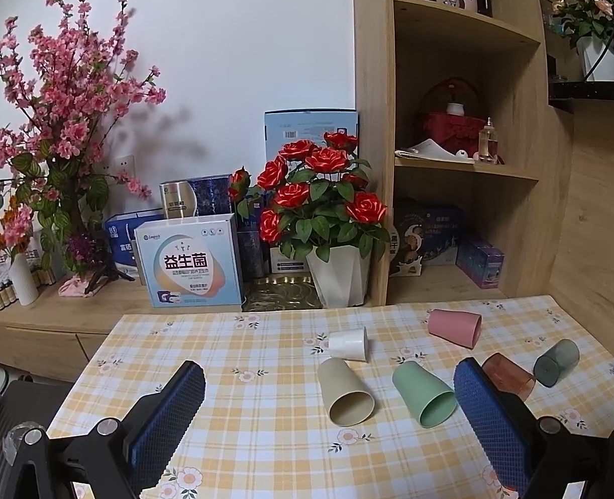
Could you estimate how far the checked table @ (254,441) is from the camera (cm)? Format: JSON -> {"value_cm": 38.6}
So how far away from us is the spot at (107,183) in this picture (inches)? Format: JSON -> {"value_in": 36.5}
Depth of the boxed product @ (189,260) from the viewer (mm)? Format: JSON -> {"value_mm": 767}
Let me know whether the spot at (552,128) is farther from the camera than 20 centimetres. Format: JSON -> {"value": true}
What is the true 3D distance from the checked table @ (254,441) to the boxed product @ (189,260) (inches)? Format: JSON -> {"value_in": 20.1}
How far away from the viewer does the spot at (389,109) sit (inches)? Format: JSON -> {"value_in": 22.4}
